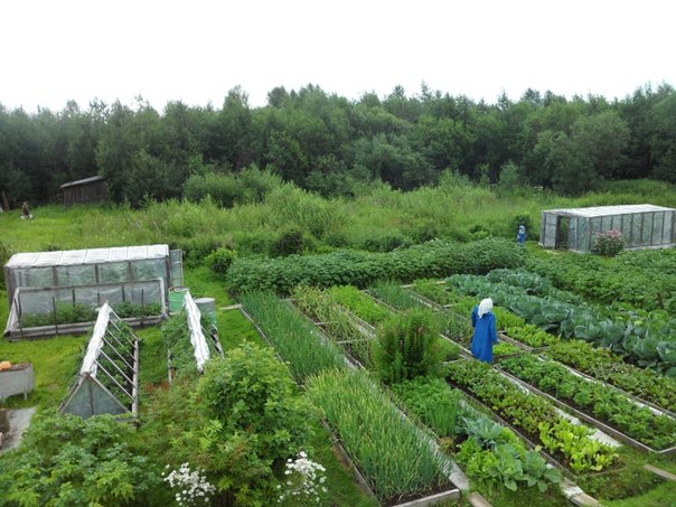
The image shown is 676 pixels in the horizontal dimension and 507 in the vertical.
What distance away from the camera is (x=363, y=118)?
1681 inches

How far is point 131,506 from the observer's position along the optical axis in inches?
223

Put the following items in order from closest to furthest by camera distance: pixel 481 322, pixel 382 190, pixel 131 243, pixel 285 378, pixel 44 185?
pixel 285 378 → pixel 481 322 → pixel 131 243 → pixel 382 190 → pixel 44 185

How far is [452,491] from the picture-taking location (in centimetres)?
641

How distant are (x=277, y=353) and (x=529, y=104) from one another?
1723 inches

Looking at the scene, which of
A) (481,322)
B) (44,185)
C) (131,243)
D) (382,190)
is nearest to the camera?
(481,322)

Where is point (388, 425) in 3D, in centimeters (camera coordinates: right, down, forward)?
(61, 208, 680)

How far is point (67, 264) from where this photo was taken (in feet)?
45.8

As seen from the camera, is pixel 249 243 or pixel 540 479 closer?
pixel 540 479

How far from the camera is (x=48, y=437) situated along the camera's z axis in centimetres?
588

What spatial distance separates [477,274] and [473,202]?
11.4m

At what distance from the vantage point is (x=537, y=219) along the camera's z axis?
25.5 metres

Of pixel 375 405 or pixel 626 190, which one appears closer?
pixel 375 405

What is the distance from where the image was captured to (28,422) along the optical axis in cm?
878

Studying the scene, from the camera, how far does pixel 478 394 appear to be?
8656 mm

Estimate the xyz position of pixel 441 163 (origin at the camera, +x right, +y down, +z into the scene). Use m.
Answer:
(8.15, -7.05, 44.47)

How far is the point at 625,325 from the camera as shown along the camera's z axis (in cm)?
1127

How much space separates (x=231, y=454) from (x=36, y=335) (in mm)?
9663

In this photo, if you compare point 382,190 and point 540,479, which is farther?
point 382,190

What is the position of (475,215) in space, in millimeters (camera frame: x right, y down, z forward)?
(6192, -1719, 25500)

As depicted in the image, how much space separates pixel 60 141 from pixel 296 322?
3471cm

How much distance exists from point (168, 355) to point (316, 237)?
1183 centimetres

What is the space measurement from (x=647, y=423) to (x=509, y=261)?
34.5ft
